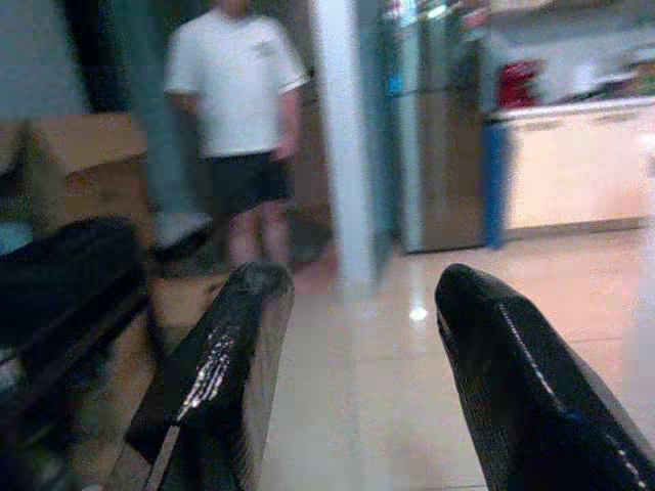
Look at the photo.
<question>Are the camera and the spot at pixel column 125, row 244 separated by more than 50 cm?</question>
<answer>yes</answer>
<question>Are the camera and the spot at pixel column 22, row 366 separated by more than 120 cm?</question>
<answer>no</answer>
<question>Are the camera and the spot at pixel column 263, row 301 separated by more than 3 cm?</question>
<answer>yes</answer>
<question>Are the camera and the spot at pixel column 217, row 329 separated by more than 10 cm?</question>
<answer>no</answer>
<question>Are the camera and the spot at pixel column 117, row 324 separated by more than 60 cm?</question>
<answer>yes</answer>
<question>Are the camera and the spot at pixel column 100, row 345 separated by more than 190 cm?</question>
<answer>no</answer>
